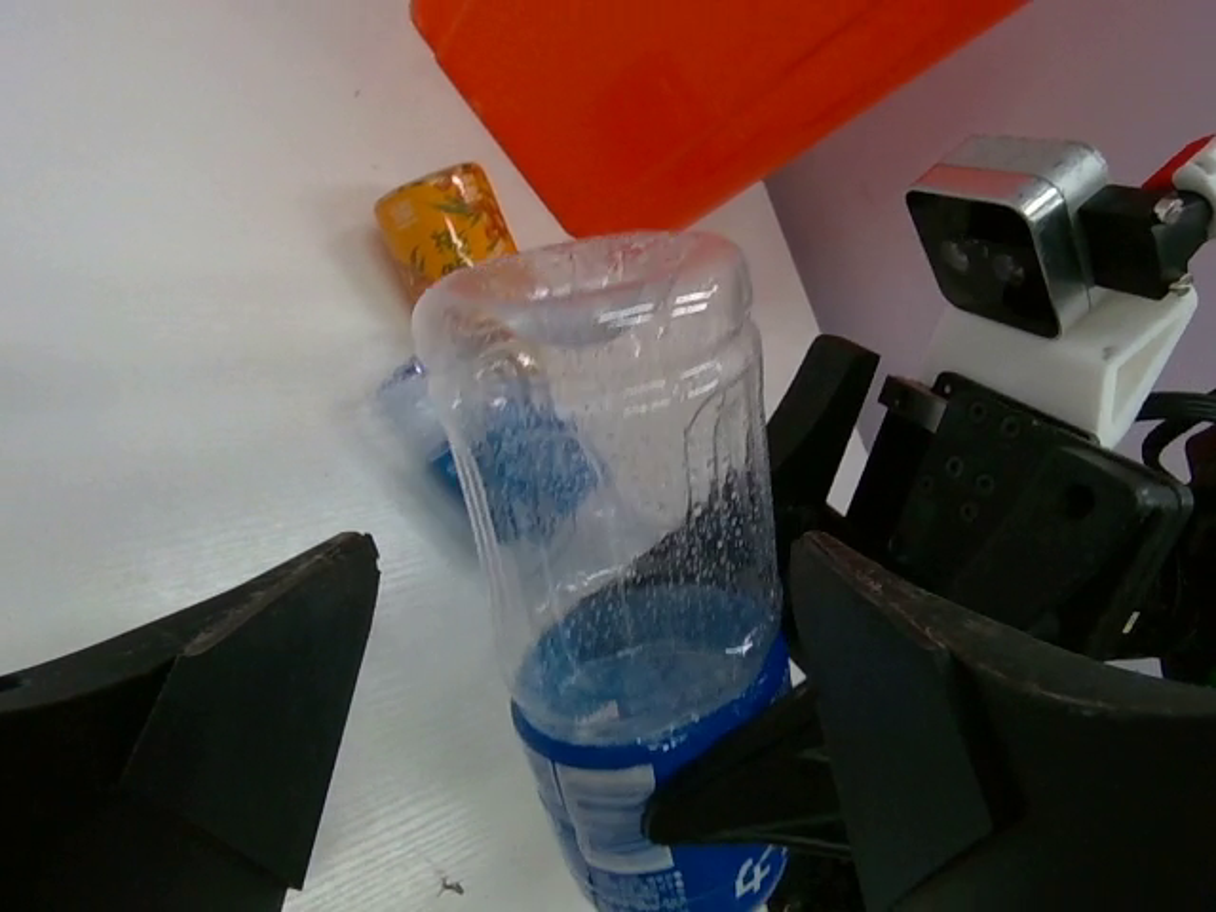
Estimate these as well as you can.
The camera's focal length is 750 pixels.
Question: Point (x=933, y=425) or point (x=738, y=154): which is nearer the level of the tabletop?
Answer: Point (x=738, y=154)

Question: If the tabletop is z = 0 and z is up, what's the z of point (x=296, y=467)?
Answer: 0.0 centimetres

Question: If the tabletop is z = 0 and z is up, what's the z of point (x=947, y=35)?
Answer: 26.1 centimetres

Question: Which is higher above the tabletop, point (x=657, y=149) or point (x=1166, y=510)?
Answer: Point (x=1166, y=510)

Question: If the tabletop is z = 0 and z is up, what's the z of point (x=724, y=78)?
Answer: 15.9 centimetres

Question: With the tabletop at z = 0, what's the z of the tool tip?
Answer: 22.2 centimetres

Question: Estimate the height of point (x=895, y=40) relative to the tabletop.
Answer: 24.1 centimetres

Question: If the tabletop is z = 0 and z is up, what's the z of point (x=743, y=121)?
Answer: 15.4 centimetres

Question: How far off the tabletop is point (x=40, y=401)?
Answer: 0.0 centimetres

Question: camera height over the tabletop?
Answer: 33.3 centimetres

